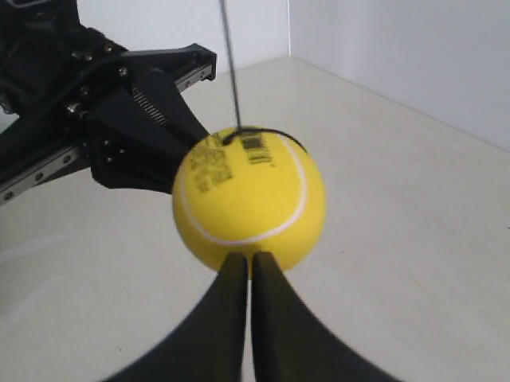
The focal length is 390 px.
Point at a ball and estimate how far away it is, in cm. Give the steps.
Position in the image: (249, 200)
Opposite edges: (172, 200), (324, 200)
Size in the image = 324 − 172 = 152 px
Actual size ≈ 5.1 cm
Depth = focal length × actual size ÷ size in the image = 390 × 5.1 ÷ 152 = 13.1 cm
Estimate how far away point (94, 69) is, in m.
0.193
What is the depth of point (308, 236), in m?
0.125
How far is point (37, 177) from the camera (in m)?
0.189
